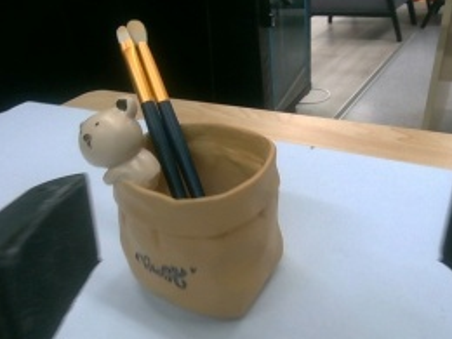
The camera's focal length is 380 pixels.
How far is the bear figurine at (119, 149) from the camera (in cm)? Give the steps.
Physical size ≈ 2.4 cm
Endpoints: (88, 161), (144, 140)
Size in pixels = √((144 - 88)² + (161 - 140)²) = 60 px
Depth = focal length · physical size / size in pixels = 380 · 2.4 / 60 = 15.2 cm
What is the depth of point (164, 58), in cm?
137.8
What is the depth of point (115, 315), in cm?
20.0
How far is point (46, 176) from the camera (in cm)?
33.1
